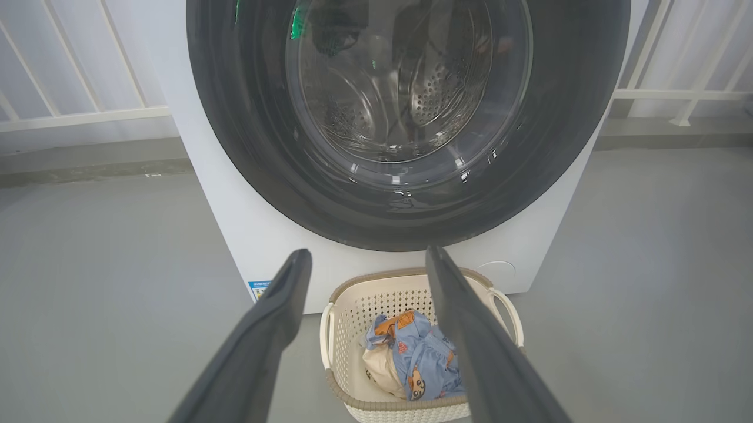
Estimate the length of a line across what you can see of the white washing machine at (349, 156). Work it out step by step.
Real span ~ 57.1 cm
Endpoints: (189, 156), (587, 156)
Span in the image = 587 - 189 = 398 px
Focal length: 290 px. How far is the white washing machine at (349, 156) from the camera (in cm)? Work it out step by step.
Depth = focal length * real span / span in the image = 290 * 57.1 / 398 = 41.6 cm
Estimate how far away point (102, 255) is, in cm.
78.6
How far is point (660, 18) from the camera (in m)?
1.049
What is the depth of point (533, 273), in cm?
58.3
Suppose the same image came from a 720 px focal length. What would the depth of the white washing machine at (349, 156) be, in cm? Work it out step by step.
Depth = focal length * real span / span in the image = 720 * 57.1 / 398 = 103.3 cm
